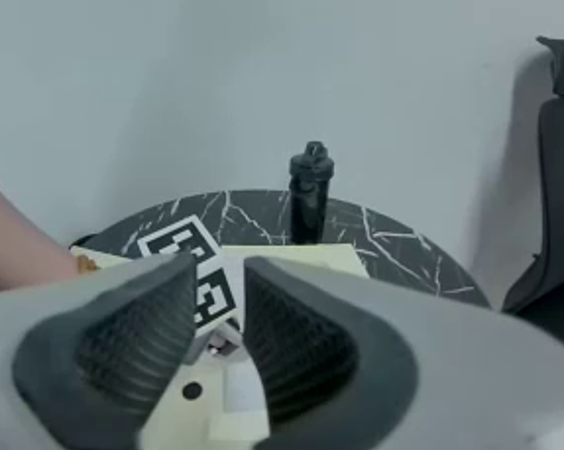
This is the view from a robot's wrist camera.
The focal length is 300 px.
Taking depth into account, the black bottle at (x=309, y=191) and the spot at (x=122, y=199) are 0.937 m apart.
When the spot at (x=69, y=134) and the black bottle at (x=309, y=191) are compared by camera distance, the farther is the spot at (x=69, y=134).
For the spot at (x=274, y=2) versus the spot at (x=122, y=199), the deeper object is the spot at (x=122, y=199).
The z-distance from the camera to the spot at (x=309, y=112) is 0.882 m.
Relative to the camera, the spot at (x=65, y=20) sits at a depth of 0.765 m.
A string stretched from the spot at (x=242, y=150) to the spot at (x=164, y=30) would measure 0.496 m.
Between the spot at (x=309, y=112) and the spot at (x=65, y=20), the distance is 1.034 m.
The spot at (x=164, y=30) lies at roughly 0.770 m from the camera.
